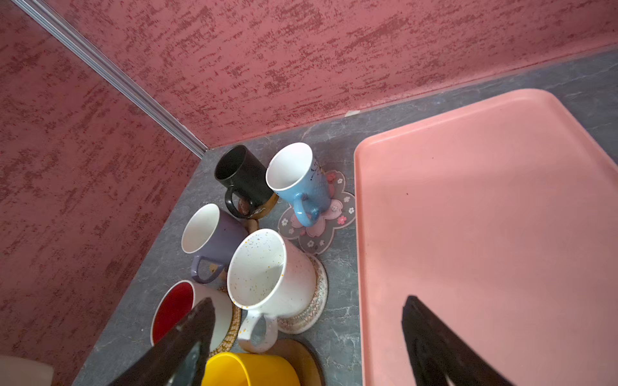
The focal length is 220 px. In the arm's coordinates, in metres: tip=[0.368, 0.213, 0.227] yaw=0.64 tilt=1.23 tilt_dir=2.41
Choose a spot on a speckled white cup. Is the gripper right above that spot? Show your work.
Speckled white cup: pixel (271, 272)
Going straight down, the gripper lands at: (400, 355)
Offset right in the picture ≈ -0.161 m
Offset up in the picture ≈ 0.106 m
Picture right, in the arm's axes = (cos(yaw), sin(yaw)) = (cos(0.64), sin(0.64)) = (0.802, 0.597)
Picture up, in the arm's axes = (-sin(yaw), cos(yaw)) = (-0.597, 0.802)
Move = offset right × picture right + offset up × picture up = -0.161 × (0.802, 0.597) + 0.106 × (-0.597, 0.802) = (-0.192, -0.011) m
New position = tip + move = (0.368, 0.213) + (-0.192, -0.011) = (0.176, 0.202) m
Distance to move = √((-0.192)² + (-0.011)²) = 0.192 m
Lined up (within 0.02 m)? 0.192 ≥ 0.02, so no
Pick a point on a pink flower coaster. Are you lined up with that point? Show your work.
Pink flower coaster: pixel (316, 236)
Going straight down, the gripper lands at: (400, 355)
Offset right in the picture ≈ -0.089 m
Offset up in the picture ≈ 0.155 m
Picture right, in the arm's axes = (cos(yaw), sin(yaw)) = (cos(0.64), sin(0.64)) = (0.802, 0.597)
Picture up, in the arm's axes = (-sin(yaw), cos(yaw)) = (-0.597, 0.802)
Move = offset right × picture right + offset up × picture up = -0.089 × (0.802, 0.597) + 0.155 × (-0.597, 0.802) = (-0.164, 0.071) m
New position = tip + move = (0.368, 0.213) + (-0.164, 0.071) = (0.204, 0.284) m
Distance to move = √((-0.164)² + 0.071²) = 0.179 m
Lined up (within 0.02 m)? 0.179 ≥ 0.02, so no
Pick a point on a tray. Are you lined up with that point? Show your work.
Tray: pixel (488, 185)
Going straight down, the gripper lands at: (400, 355)
Offset right in the picture ≈ 0.154 m
Offset up in the picture ≈ 0.155 m
Picture right, in the arm's axes = (cos(yaw), sin(yaw)) = (cos(0.64), sin(0.64)) = (0.802, 0.597)
Picture up, in the arm's axes = (-sin(yaw), cos(yaw)) = (-0.597, 0.802)
Move = offset right × picture right + offset up × picture up = 0.154 × (0.802, 0.597) + 0.155 × (-0.597, 0.802) = (0.031, 0.216) m
New position = tip + move = (0.368, 0.213) + (0.031, 0.216) = (0.399, 0.429) m
Distance to move = √(0.031² + 0.216²) = 0.218 m
Lined up (within 0.02 m)? 0.218 ≥ 0.02, so no
